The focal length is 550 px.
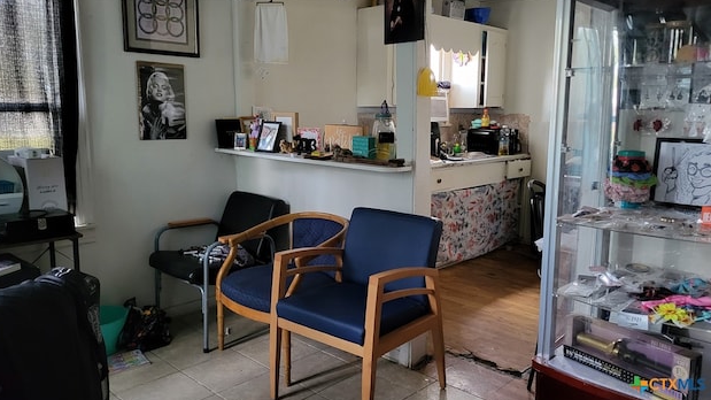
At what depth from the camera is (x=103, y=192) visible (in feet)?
10.5

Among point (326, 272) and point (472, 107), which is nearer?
point (326, 272)

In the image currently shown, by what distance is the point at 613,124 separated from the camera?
7.31 ft

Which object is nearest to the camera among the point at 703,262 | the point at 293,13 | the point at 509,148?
the point at 703,262

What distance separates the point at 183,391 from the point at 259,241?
102 cm

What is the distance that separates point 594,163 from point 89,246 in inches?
107

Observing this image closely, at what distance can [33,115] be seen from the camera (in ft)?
9.49

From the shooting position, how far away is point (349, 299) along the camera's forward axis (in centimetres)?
246

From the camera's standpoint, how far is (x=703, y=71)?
196 centimetres

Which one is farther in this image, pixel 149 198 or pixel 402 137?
pixel 149 198

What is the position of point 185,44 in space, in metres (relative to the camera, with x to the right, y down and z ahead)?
(-1.06, -0.97, 3.42)

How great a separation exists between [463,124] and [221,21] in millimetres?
2777

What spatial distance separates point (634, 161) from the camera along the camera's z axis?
6.80 feet

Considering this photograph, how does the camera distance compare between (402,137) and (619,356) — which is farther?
(402,137)

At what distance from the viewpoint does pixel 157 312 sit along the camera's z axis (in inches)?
125

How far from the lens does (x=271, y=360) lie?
253 centimetres

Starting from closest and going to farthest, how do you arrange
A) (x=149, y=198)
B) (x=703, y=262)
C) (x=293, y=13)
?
(x=703, y=262)
(x=149, y=198)
(x=293, y=13)

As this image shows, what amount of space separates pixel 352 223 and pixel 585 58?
51.1 inches

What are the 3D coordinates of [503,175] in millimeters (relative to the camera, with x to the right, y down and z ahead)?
(1352, -225, 5011)

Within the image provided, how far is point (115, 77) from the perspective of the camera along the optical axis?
10.4 ft

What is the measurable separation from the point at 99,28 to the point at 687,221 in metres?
3.02

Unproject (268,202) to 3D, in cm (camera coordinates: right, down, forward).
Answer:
(-55, 2, 344)

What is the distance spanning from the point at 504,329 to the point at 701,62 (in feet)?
6.31
